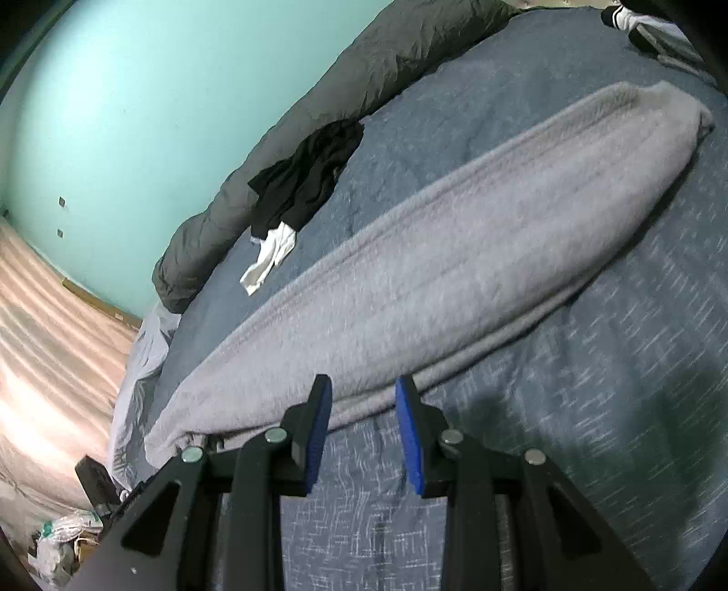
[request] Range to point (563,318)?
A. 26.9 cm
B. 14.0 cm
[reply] B. 14.0 cm
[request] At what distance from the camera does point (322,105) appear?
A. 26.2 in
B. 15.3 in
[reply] A. 26.2 in
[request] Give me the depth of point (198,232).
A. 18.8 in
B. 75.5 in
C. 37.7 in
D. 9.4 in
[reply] C. 37.7 in
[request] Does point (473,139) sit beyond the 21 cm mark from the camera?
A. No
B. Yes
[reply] B. Yes
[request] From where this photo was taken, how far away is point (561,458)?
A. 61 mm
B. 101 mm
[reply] B. 101 mm
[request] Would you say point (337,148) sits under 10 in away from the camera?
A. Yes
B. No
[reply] B. No
